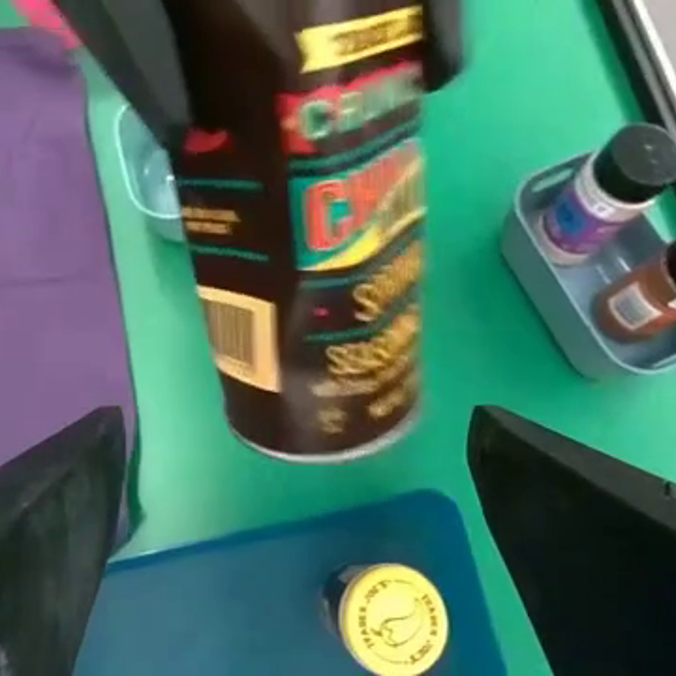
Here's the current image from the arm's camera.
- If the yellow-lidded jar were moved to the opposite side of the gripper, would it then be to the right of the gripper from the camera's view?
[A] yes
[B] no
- [B] no
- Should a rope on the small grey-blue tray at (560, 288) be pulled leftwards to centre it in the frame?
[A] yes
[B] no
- [A] yes
